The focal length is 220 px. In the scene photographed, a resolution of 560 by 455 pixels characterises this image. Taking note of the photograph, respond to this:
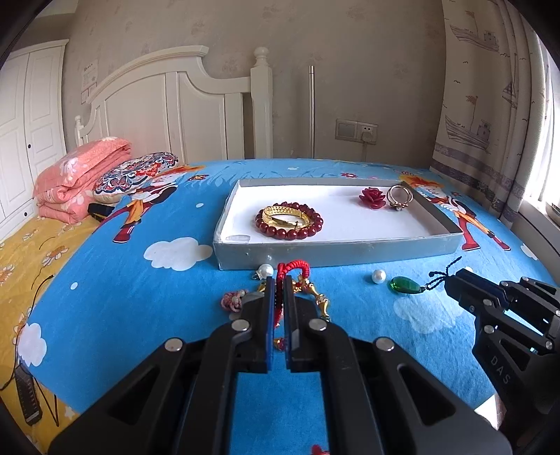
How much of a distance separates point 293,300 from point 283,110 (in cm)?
90.2

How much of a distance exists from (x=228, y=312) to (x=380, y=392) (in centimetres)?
14.4

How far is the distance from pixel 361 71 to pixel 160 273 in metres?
0.944

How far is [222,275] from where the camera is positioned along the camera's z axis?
203 millimetres

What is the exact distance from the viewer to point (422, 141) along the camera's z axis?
0.739 meters

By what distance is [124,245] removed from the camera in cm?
24.3

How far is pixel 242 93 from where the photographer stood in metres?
0.758

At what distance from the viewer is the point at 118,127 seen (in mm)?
930

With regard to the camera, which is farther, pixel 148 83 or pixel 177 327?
pixel 148 83

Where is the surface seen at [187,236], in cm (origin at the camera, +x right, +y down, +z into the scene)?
(-11.7, 0.8, 25.9)

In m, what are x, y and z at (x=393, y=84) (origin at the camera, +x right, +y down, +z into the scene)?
(0.472, -0.602, 0.646)

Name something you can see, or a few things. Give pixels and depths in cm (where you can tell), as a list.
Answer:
- red cord bracelet [293,266]
- red bead bracelet [290,224]
- grey tray [335,250]: 19.8 cm
- red flower [372,198]: 31.1 cm
- ring [399,196]

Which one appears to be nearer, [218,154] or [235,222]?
[235,222]

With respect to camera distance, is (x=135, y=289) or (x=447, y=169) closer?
(x=135, y=289)

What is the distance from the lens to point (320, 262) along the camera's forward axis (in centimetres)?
20.6

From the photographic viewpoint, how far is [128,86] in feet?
2.561

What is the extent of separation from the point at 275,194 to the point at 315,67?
0.722 meters

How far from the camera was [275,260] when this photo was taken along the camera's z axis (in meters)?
0.203
